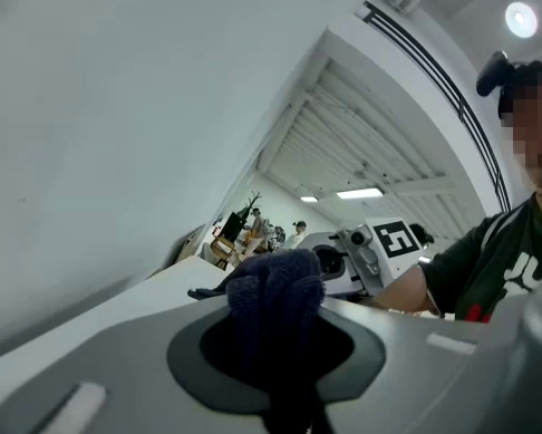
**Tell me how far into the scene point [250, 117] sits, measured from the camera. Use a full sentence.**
The estimated depth of point [250, 117] from the camera is 0.88 meters.

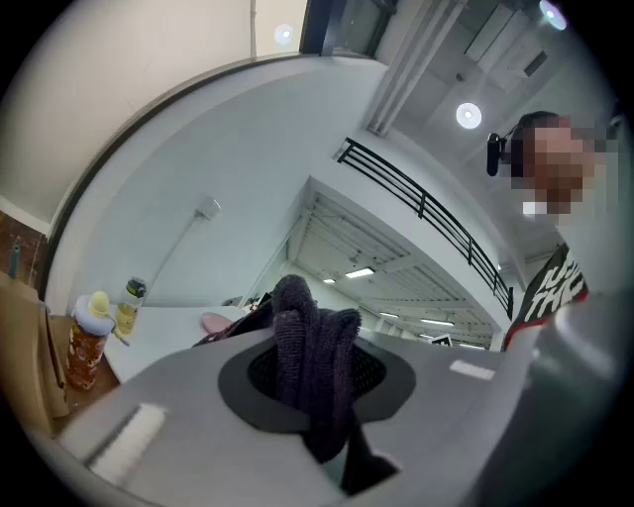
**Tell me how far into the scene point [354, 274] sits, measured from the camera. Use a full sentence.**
The estimated depth of point [354, 274] from the camera is 3.64 meters.

